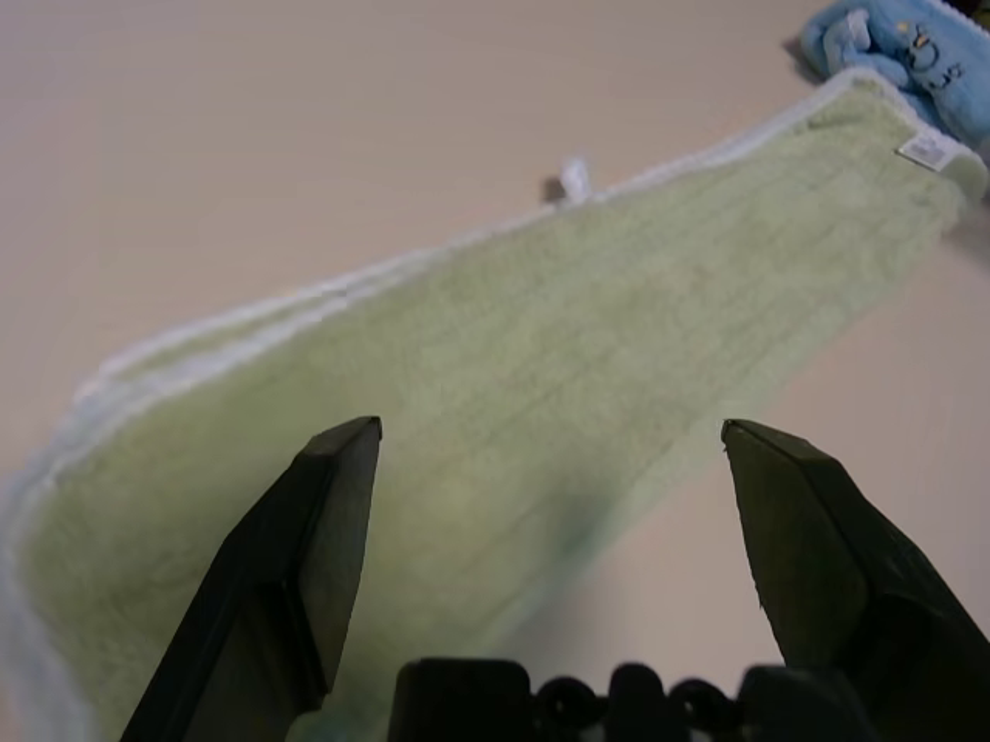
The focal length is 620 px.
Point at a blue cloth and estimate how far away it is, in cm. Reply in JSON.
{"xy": [922, 45], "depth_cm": 38.4}
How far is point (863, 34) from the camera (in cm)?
38.7
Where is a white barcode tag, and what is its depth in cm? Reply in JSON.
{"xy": [930, 150], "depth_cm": 36.9}
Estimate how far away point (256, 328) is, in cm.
18.1
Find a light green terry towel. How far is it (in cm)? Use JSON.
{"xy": [551, 367], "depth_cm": 20.1}
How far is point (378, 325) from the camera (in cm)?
19.2
